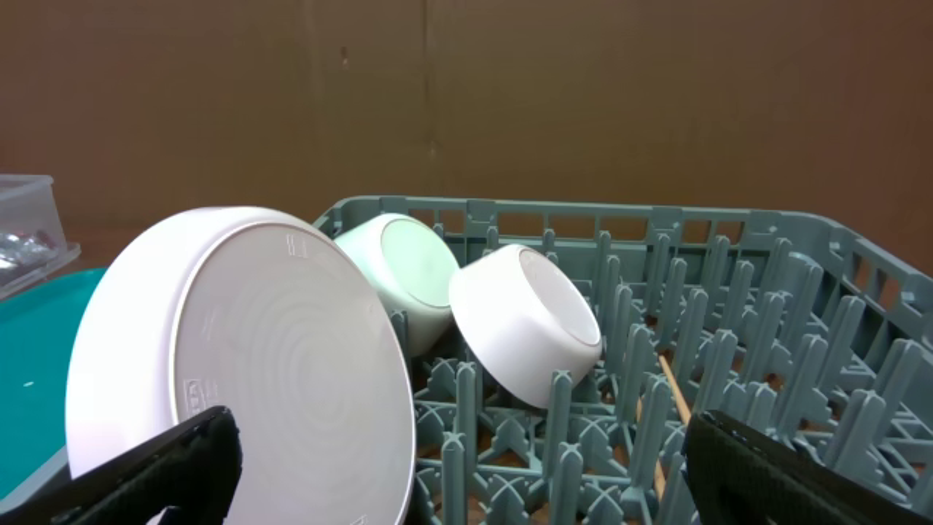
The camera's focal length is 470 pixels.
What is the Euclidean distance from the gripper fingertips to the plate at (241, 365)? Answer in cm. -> 11.0
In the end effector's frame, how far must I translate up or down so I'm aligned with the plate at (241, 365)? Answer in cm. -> 3.4 down
